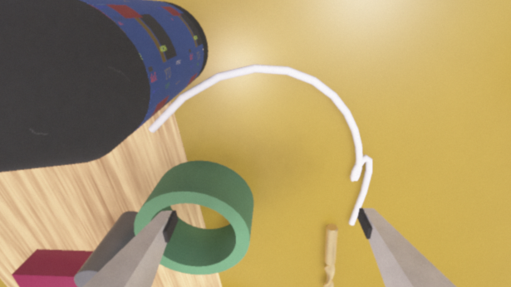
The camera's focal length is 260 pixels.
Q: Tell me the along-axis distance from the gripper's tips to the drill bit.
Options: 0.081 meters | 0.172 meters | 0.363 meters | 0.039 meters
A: 0.081 meters
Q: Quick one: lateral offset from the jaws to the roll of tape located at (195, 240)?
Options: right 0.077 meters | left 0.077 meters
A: left 0.077 meters
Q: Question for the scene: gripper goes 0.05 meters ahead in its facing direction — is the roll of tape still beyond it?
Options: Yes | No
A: Yes
